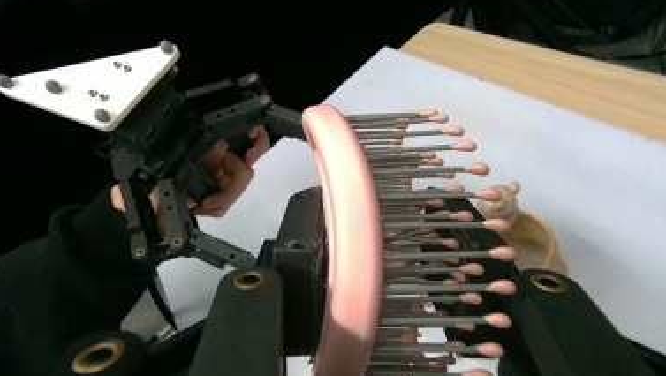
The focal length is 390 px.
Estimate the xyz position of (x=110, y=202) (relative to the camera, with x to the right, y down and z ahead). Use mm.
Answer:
(-175, 11, 302)

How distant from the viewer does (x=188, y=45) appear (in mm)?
1093

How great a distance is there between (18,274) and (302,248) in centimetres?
33.3

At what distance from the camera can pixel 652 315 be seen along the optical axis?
0.28m

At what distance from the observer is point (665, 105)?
388 millimetres

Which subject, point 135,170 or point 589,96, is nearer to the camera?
point 135,170

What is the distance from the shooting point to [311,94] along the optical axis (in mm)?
1398

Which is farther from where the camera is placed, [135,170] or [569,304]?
[135,170]

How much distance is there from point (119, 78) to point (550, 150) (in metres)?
0.39

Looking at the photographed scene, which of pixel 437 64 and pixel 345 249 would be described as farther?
pixel 437 64

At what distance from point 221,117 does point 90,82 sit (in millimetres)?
80

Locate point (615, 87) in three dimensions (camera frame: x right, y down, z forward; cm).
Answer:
(31.8, -11.4, 42.6)

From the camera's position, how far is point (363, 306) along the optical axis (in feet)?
0.21

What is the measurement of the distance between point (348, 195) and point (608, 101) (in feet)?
1.55

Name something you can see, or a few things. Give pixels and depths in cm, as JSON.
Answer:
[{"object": "cup", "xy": [534, 233], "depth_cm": 28.8}, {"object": "hairbrush", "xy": [338, 260], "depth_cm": 6.6}]

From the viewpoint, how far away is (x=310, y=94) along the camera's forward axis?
1394 mm

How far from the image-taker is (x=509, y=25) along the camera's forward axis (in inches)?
58.69

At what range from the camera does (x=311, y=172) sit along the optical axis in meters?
0.54
